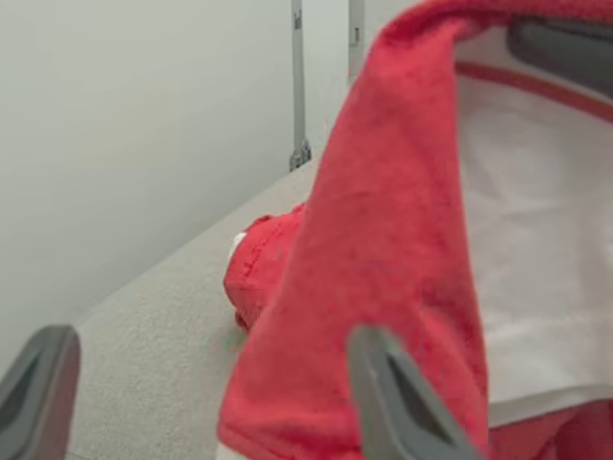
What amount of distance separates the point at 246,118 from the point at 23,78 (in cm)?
59.1

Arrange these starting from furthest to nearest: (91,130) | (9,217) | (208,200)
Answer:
(208,200), (91,130), (9,217)

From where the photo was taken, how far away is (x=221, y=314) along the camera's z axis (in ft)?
1.670

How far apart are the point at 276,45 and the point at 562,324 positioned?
1332 mm

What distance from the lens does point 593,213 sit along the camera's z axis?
0.527 feet

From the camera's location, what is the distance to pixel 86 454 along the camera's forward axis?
0.406 m

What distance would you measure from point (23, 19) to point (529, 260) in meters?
0.763

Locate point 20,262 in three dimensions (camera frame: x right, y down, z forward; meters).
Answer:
(-0.342, 0.038, 0.813)

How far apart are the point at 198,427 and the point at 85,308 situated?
0.588 meters

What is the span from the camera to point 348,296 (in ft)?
0.491

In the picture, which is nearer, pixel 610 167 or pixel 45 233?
pixel 610 167

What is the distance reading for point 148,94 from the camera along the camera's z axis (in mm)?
1032

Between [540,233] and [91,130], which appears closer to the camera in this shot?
[540,233]

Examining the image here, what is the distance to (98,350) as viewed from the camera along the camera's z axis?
0.490 metres

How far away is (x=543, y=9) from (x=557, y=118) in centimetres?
2.4

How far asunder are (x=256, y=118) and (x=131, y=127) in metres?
0.412

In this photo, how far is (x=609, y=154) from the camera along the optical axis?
16.0cm

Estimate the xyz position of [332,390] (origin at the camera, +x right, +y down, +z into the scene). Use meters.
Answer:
(0.006, 0.035, 0.150)

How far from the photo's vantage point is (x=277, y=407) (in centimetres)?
15.6

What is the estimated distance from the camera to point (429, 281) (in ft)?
0.468

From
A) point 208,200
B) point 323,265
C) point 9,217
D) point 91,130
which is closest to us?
point 323,265

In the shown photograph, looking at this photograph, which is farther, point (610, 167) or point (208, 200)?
point (208, 200)

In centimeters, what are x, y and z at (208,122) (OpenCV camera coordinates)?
(-16.8, -18.3, 121.8)
